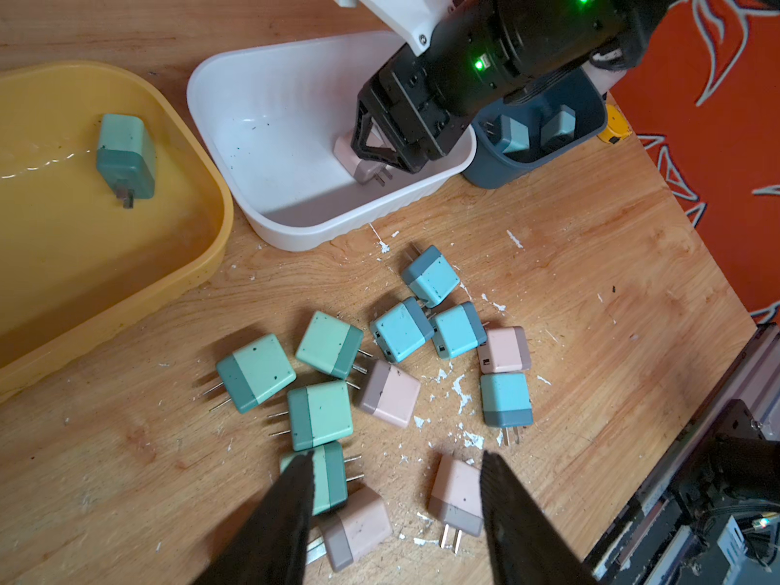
**Question:** With the gripper at the image centre, which of its sides is less likely to bump the yellow bin @ (71, 283), left or right?
**Answer:** right

**Question:** To get the yellow bin @ (71, 283) out of the picture by the longest sideways route, do I slide it right or left?
**Answer:** right

